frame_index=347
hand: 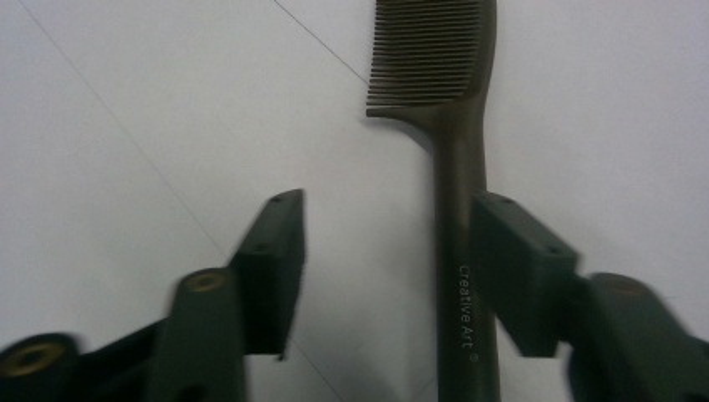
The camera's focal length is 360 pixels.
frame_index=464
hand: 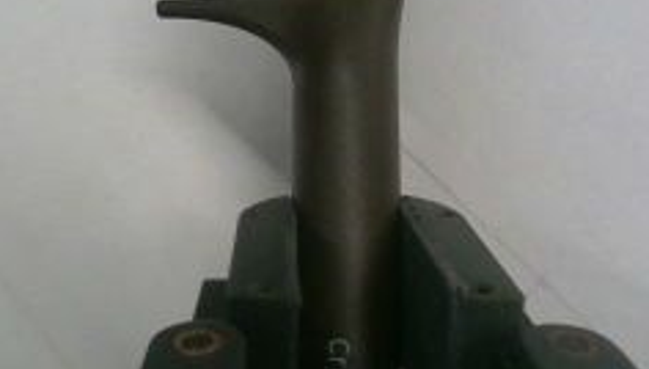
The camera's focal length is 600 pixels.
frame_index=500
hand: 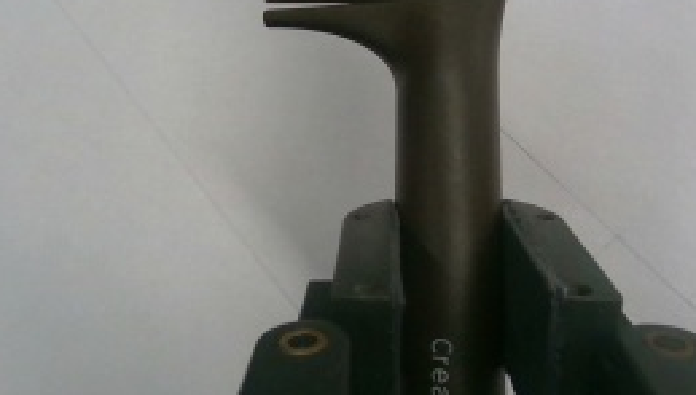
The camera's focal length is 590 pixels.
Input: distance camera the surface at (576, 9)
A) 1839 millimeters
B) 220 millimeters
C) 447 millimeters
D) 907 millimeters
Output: B
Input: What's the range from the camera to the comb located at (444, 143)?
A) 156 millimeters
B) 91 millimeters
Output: B
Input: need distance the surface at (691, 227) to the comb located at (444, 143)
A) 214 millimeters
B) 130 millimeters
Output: B
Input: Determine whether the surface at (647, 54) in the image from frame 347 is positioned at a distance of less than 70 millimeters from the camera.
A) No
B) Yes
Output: A
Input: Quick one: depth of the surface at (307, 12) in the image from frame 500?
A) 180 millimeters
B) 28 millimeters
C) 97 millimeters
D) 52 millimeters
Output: C
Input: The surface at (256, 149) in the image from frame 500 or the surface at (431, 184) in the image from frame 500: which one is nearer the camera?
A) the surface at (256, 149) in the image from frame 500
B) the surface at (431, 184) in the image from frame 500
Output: B
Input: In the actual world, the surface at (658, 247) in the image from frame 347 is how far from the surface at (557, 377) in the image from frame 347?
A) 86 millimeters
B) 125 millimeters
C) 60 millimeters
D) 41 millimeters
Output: C
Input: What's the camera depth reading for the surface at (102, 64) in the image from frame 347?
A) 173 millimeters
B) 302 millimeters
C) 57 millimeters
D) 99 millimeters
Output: A
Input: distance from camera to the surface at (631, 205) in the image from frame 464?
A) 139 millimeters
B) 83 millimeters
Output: A
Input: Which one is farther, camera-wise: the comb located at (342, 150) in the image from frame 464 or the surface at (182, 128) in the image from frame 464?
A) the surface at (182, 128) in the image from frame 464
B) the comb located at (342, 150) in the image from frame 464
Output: A
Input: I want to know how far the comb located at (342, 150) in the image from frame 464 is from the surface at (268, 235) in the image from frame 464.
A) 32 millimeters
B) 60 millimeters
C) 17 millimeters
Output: C
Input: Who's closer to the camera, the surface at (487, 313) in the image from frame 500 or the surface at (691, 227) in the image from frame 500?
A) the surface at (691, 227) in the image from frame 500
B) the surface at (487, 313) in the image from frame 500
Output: B
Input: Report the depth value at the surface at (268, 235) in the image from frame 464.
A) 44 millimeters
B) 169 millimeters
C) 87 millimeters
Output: C
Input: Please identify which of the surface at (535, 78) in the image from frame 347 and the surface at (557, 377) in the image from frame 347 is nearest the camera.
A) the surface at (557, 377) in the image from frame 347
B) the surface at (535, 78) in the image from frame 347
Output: A
